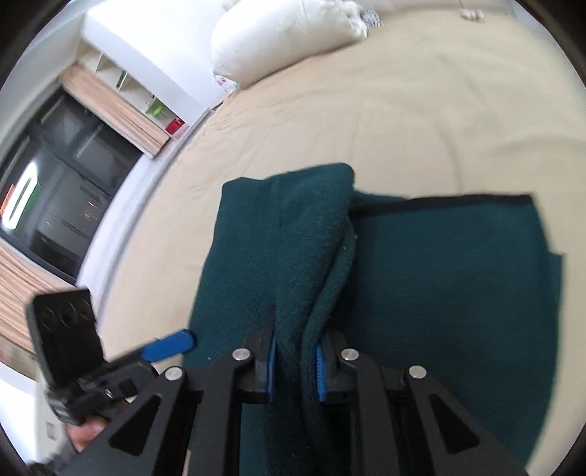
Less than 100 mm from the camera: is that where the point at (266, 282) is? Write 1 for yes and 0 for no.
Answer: 0
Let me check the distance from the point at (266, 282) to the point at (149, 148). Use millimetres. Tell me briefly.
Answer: approx 2312 mm
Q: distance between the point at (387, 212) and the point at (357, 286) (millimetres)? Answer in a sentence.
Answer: My estimate is 61 mm.
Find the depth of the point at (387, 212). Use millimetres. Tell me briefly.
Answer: Maybe 153 mm.
